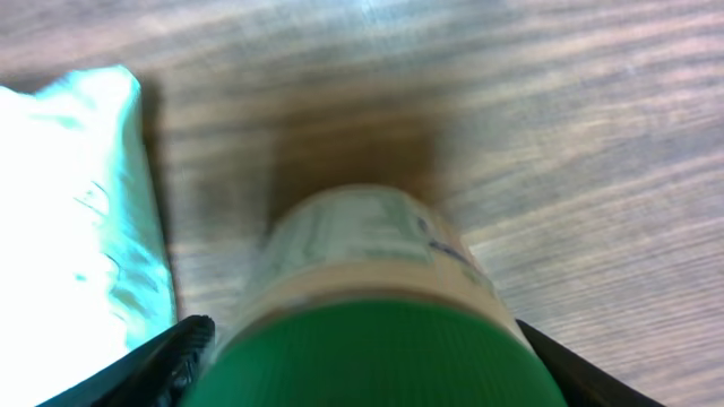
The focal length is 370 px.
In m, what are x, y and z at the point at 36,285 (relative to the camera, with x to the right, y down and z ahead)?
(-0.084, 0.022, 0.094)

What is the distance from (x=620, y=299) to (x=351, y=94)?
0.116 meters

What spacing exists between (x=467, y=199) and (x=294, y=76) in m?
0.063

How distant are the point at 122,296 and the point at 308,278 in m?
0.064

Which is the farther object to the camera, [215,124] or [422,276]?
[215,124]

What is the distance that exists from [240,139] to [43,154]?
45 mm

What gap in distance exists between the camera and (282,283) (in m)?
0.070

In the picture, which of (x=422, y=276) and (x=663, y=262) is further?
(x=663, y=262)

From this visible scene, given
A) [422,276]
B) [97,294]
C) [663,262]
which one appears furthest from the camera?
[663,262]

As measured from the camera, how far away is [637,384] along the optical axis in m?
0.139

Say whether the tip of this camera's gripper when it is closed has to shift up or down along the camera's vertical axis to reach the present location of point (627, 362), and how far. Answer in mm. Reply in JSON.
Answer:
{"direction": "down", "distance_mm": 25}

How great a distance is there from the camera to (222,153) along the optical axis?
0.356 ft

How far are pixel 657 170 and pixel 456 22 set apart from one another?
0.255 ft

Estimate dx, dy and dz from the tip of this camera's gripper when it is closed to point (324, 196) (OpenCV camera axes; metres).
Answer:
(-0.010, -0.037, 0.018)

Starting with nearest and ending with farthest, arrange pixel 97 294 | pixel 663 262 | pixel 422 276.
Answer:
pixel 422 276 → pixel 97 294 → pixel 663 262

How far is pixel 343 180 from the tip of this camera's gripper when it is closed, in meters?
0.045

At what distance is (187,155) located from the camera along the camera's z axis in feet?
0.356

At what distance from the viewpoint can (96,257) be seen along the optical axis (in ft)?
0.301

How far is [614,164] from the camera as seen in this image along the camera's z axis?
0.365ft

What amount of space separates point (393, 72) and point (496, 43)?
0.095 feet

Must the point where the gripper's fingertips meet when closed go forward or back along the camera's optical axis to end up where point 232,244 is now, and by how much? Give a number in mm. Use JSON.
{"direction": "forward", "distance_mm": 23}

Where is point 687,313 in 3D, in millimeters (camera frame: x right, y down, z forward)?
(117, 40, 129)

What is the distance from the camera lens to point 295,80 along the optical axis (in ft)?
0.335

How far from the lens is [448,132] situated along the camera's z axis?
108 millimetres

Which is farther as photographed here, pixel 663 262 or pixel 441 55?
pixel 663 262

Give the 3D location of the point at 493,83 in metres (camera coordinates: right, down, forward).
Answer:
(0.038, -0.034, 0.103)

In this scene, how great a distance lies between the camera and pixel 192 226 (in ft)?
0.380
